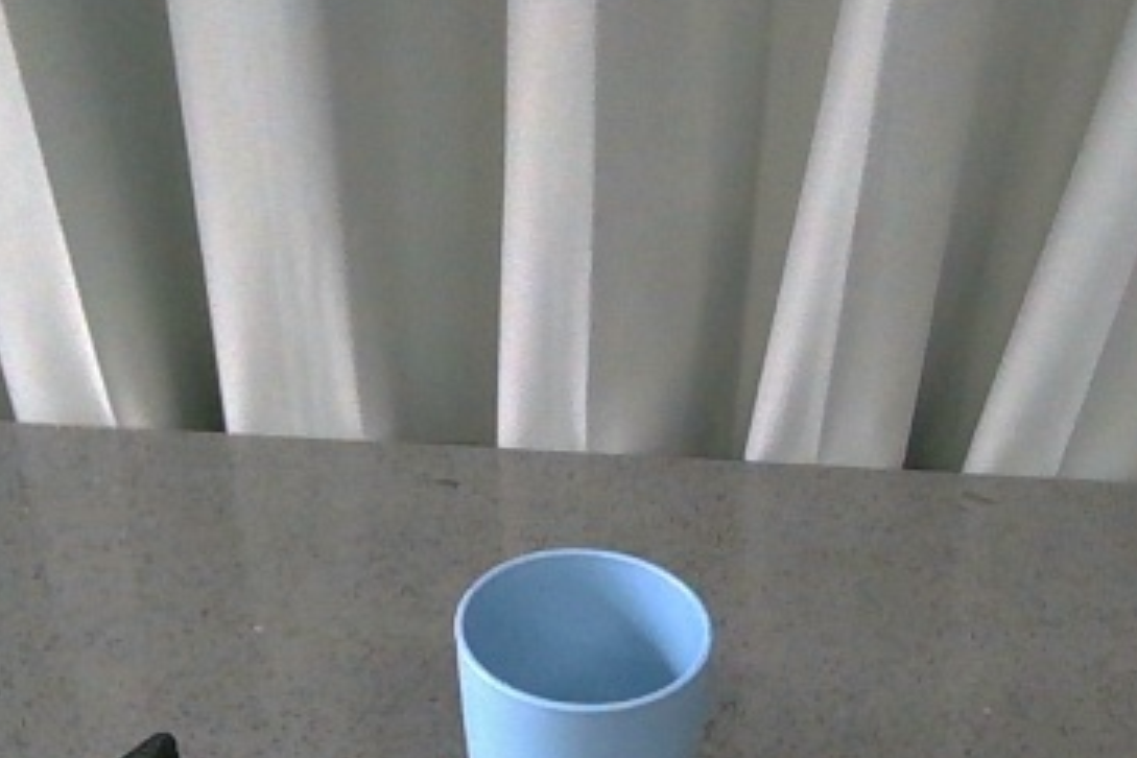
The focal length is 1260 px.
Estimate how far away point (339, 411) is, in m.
0.674
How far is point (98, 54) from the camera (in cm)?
59.5
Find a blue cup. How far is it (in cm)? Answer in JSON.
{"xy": [584, 725], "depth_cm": 34.9}
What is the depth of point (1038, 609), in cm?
57.3
